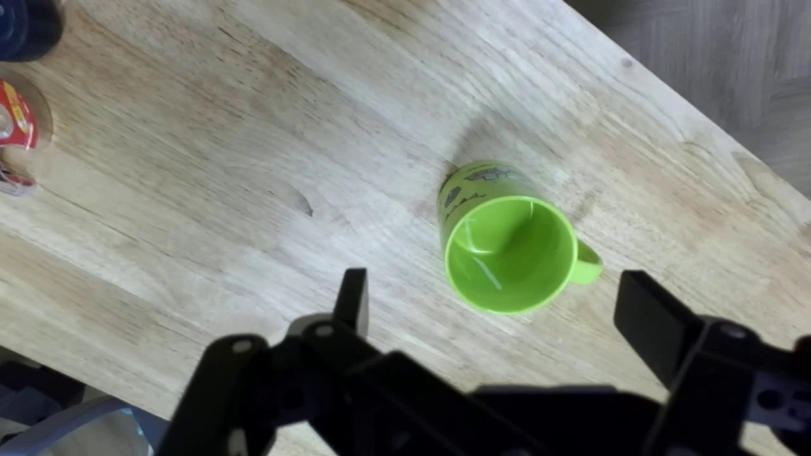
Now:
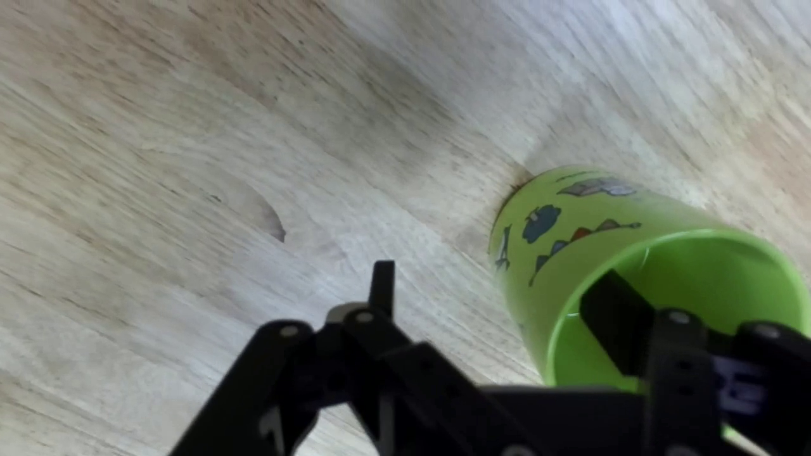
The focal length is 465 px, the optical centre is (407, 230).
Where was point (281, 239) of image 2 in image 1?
[310, 215]
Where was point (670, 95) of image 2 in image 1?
[535, 115]
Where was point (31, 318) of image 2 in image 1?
[166, 270]
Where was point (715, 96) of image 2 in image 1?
[563, 114]
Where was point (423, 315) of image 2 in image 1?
[399, 257]
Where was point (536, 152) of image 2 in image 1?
[459, 154]
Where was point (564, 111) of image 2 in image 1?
[472, 129]
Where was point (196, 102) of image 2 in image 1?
[257, 138]
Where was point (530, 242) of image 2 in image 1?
[446, 207]
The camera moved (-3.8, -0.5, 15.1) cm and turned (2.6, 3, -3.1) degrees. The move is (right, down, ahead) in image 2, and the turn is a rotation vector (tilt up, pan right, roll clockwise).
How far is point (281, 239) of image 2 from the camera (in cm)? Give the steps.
Same point in image 1: (310, 215)
Lens distortion: small
With the camera's turn undone = (310, 215) rotated by (-2.6, -3, 3.1) degrees = (285, 230)
Parallax in y = 230 - 239 = -9 px, too small to triangulate
Depth by eye: about 23.4 cm
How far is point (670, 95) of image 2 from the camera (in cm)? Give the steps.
Same point in image 1: (535, 115)
Lens distortion: small
With the camera's turn undone = (535, 115) rotated by (-2.6, -3, 3.1) degrees = (513, 145)
Parallax in x = 513 - 670 = -157 px
Pixels from centre = 513 - 407 = 106 px
Depth = (focal length * move right - pixels from centre * move ahead) / parallax = (465 * (-3.8) - 106 * 15.1) / (-157) = (-1767 - 1600.6) / (-157) = -3367.6 / (-157) = 21.4 cm
